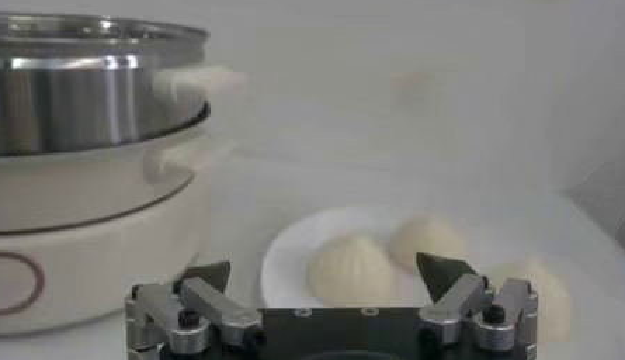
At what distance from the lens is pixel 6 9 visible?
76.5 centimetres

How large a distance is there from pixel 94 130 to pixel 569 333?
0.44 metres

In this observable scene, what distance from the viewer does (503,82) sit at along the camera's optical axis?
0.69 metres

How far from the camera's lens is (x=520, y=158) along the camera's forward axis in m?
0.73

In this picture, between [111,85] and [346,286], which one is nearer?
[111,85]

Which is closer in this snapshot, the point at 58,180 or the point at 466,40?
the point at 58,180

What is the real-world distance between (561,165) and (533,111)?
9.9cm

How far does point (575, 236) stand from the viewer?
2.159 feet

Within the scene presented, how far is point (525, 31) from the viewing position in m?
0.67

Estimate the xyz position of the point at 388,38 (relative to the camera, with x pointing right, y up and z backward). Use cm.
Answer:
(11.4, 21.3, -69.2)

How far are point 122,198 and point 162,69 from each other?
10.3 cm

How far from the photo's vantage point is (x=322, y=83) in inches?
28.56

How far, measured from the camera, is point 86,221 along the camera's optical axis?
0.34 m

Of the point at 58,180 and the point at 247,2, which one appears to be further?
the point at 247,2

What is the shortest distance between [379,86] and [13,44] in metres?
0.53

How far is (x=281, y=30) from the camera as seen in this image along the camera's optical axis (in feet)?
2.35

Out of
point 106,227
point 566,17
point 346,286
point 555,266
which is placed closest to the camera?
point 106,227

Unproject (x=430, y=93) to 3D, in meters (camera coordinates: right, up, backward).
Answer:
(0.181, 0.133, -0.710)

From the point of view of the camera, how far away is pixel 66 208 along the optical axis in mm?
323

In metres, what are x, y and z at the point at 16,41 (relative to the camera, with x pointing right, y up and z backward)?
(-0.182, 0.085, -0.274)

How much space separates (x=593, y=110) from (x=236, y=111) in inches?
21.69

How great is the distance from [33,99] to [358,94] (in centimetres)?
51.4

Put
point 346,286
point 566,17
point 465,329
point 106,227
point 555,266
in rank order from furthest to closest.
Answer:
point 566,17
point 555,266
point 346,286
point 106,227
point 465,329
